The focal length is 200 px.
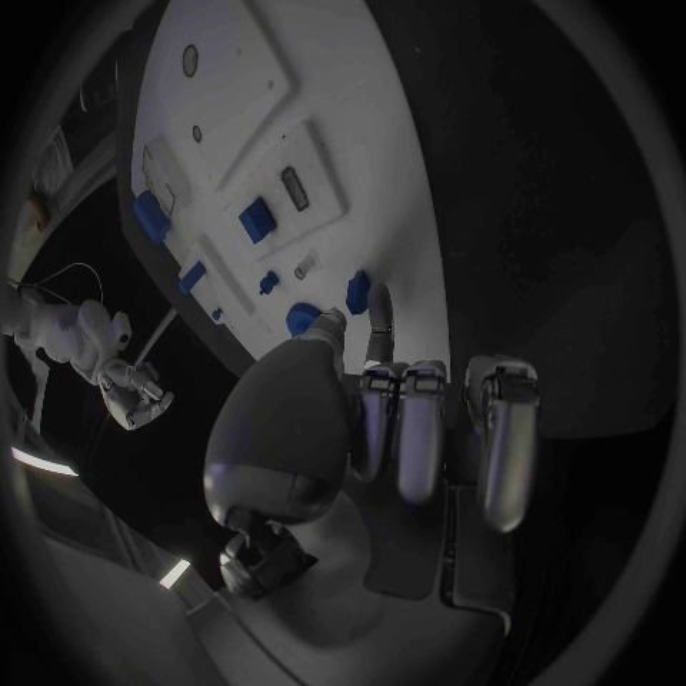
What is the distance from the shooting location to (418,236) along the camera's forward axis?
10.8 cm

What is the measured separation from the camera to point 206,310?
29.5 cm

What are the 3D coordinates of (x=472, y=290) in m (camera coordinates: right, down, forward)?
(0.090, -0.031, 0.118)

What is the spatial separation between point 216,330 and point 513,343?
539 mm

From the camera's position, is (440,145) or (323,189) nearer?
(440,145)

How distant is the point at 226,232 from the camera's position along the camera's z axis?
16.7 centimetres

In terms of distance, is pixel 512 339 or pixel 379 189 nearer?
pixel 379 189

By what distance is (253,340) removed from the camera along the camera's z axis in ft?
1.07

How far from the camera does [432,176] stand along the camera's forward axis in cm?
8.5

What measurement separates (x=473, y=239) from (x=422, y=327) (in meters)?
0.07

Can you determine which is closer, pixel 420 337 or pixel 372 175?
pixel 372 175

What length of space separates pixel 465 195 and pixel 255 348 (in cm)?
36.4

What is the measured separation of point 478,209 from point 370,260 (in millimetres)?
77

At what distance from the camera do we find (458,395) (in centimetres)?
19.9

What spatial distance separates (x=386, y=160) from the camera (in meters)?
0.09

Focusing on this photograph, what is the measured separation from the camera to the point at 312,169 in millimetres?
94

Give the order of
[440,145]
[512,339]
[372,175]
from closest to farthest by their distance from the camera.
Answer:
[440,145], [372,175], [512,339]

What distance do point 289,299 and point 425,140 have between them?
0.17 metres

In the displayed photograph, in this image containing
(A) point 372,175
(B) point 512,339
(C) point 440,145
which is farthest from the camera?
(B) point 512,339

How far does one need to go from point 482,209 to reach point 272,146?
136mm

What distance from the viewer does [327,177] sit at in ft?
0.32

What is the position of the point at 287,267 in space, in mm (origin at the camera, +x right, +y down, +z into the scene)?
(-55, -58, 171)

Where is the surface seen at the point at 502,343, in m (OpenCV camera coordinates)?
(0.132, -0.001, 0.131)
